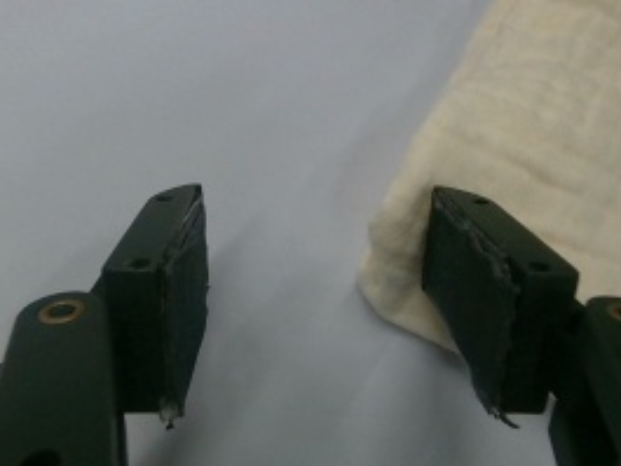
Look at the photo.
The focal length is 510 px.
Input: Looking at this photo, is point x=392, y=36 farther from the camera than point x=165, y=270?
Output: Yes
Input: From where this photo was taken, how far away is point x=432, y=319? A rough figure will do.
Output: 108 mm
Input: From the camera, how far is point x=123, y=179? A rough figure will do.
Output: 129 mm
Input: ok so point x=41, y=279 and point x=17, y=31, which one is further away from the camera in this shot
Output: Point x=17, y=31
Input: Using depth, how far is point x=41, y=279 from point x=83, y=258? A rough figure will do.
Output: 10 mm
